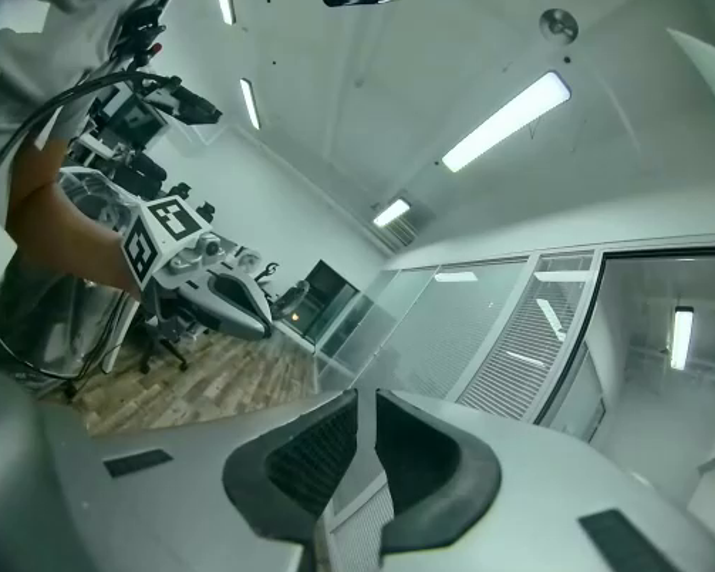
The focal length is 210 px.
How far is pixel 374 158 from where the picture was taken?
369.0 centimetres

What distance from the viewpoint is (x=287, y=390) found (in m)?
2.800

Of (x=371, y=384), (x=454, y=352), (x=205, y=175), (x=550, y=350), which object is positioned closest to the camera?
(x=550, y=350)

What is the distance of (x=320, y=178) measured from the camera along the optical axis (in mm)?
4748

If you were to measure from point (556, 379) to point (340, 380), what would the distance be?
2.659m

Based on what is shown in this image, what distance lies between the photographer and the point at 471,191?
3054mm

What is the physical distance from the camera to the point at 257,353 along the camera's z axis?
10.612 ft

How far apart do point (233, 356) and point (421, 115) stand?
13.832ft

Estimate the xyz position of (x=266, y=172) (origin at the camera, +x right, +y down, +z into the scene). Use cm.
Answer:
(-225.6, -277.9, 475.9)

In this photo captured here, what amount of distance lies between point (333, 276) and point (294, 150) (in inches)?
128.80

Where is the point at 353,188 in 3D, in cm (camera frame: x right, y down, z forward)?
(-11.7, -234.5, 491.2)

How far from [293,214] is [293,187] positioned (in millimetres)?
689

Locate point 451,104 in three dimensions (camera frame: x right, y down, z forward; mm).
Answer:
(1134, -2269, 2062)

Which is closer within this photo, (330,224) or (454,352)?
(454,352)

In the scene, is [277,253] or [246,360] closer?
[246,360]

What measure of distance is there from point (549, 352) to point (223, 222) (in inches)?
235.11

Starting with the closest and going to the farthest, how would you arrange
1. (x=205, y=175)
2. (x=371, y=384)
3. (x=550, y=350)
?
(x=550, y=350) → (x=371, y=384) → (x=205, y=175)

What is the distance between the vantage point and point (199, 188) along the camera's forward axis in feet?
14.369

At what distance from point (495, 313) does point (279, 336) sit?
14.009 feet

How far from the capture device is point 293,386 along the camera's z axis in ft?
9.850

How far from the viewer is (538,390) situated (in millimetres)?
875

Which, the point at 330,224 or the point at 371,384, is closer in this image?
the point at 371,384

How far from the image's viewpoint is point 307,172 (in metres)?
4.681
